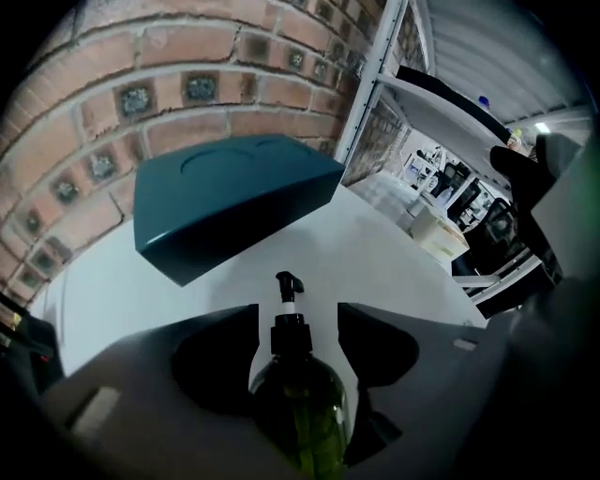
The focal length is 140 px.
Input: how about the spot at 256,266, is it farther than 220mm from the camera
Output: no
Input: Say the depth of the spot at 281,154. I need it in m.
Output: That's 0.185m.
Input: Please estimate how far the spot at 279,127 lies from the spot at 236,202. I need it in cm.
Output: Close to 21.8cm.
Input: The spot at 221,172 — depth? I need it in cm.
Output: Somewhere near 12.7cm.
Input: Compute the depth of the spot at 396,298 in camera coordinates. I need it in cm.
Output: Approximately 17.3cm.
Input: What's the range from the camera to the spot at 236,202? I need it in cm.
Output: Looks like 10.7cm.
